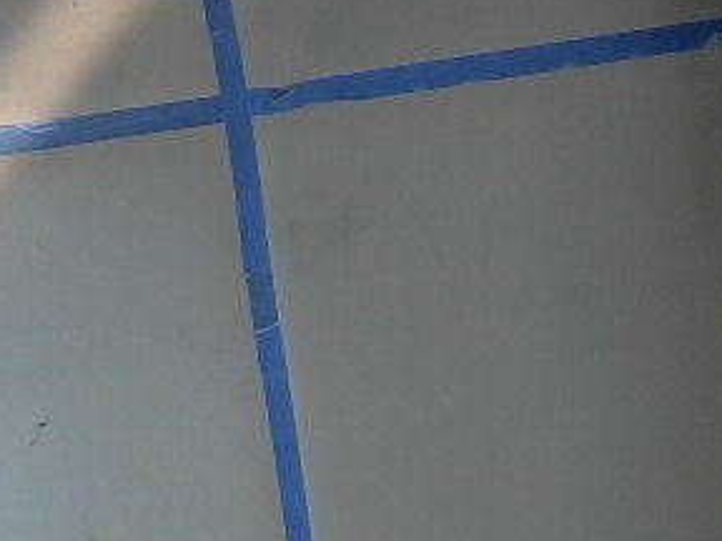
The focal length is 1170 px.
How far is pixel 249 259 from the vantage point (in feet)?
1.45

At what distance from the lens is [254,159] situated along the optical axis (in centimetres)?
43.8

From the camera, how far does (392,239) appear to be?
44.6 cm

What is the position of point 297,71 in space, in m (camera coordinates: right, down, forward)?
(-0.024, -0.072, 0.435)

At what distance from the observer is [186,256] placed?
1.448ft

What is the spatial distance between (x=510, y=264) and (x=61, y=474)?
0.634 ft

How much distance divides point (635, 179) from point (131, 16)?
0.640 ft

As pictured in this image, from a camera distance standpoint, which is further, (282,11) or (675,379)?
(675,379)

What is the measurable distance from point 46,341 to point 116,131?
0.278 feet

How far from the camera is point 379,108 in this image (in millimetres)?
439

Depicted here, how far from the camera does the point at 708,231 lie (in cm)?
45.4

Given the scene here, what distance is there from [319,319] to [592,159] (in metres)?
0.12

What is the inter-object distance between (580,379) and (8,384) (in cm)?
22.2

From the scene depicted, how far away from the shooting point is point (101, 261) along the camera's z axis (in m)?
0.44

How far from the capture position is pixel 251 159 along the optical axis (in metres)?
0.44

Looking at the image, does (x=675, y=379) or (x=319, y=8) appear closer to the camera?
(x=319, y=8)

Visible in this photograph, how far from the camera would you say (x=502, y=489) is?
0.46 meters

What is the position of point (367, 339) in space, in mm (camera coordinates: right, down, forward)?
(2, 27, 451)

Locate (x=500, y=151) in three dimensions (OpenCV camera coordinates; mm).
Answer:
(51, -44, 444)

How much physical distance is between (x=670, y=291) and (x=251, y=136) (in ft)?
0.56
